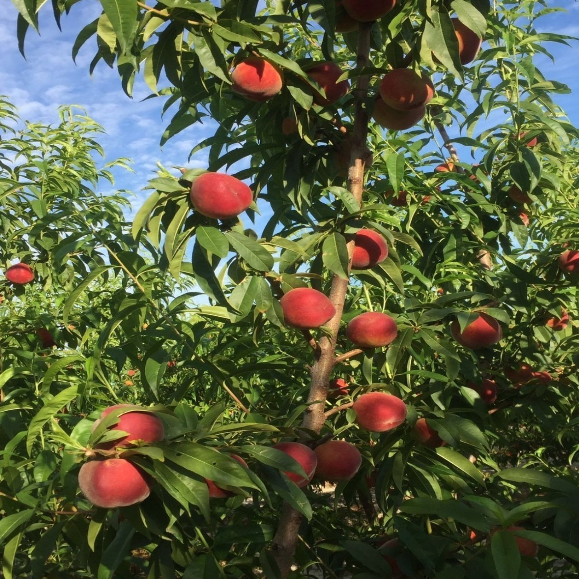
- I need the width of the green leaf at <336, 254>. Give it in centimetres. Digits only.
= 3.3
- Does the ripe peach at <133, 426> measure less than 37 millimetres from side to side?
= no
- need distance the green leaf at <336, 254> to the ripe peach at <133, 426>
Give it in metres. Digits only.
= 0.360
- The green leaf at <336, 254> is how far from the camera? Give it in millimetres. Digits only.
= 1087
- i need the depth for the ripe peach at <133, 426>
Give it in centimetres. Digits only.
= 86.7
